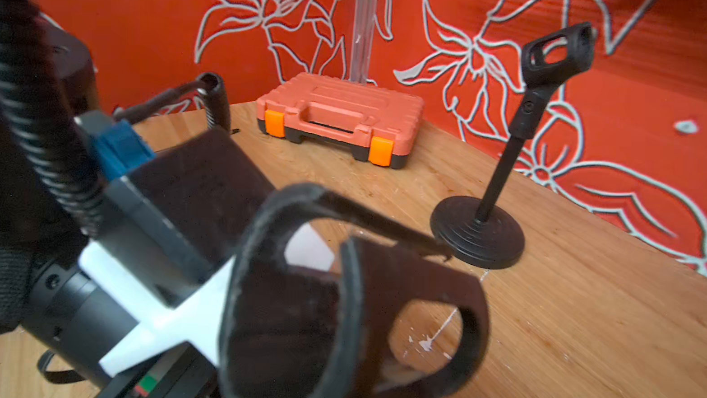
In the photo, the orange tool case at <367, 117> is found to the right of the gripper.
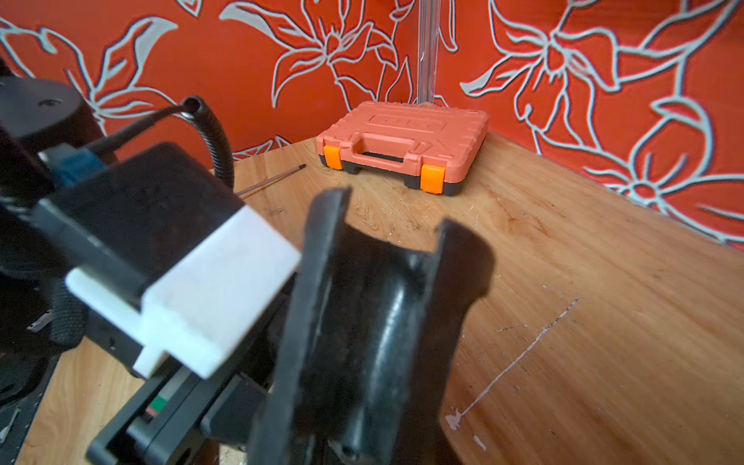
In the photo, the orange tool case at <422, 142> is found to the right of the gripper.
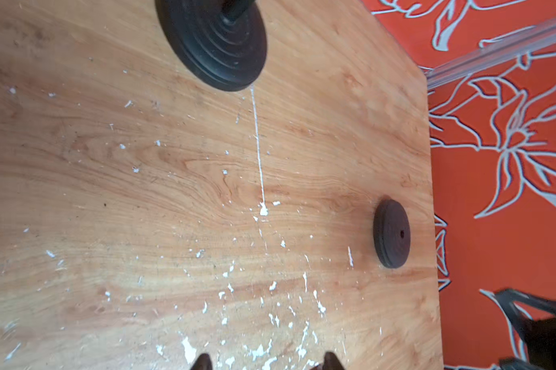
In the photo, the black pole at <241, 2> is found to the left of the gripper.
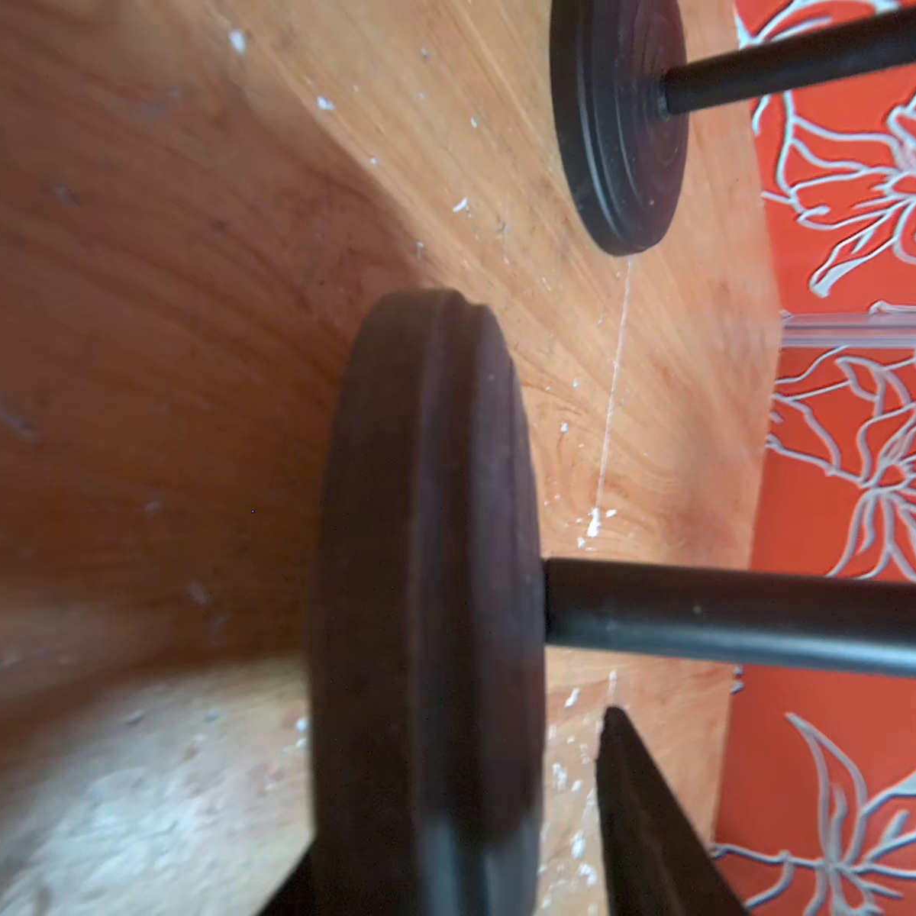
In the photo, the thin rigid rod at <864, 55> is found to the right of the gripper.
